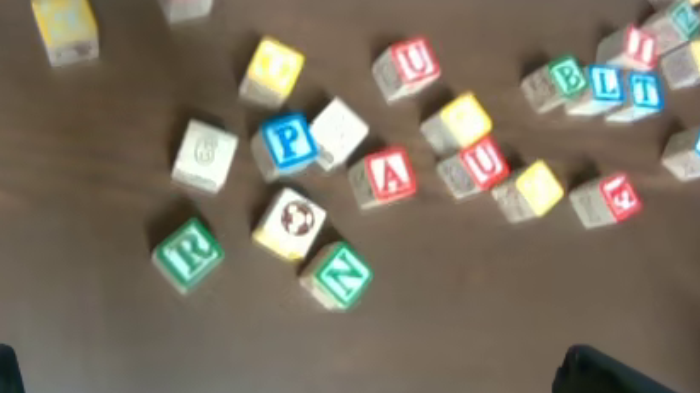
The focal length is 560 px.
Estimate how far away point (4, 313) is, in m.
0.30
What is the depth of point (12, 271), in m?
0.30
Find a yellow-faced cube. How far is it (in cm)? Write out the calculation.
Location: (276, 62)
Edge pixels: (257, 104), (286, 46)
Apparent span = sqrt((286 - 257)**2 + (104 - 46)**2) = 65 px
Real span ~ 4.1 cm
Depth = focal length * real span / apparent span = 560 * 4.1 / 65 = 35.3 cm
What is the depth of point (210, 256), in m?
0.31
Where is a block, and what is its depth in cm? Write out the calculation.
Location: (62, 5)
Edge pixels: (41, 33), (92, 18)
Apparent span = sqrt((92 - 41)**2 + (33 - 18)**2) = 53 px
Real span ~ 2.9 cm
Depth = focal length * real span / apparent span = 560 * 2.9 / 53 = 30.6 cm
